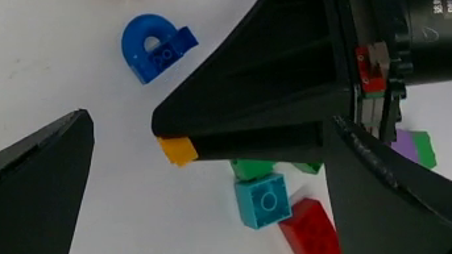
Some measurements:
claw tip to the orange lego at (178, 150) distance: 0.067 m.
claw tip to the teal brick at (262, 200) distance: 0.236 m.
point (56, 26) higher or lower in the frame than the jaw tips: Higher.
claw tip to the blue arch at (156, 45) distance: 0.213 m.
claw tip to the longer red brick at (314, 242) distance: 0.274 m.
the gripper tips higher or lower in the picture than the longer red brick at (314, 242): Higher.
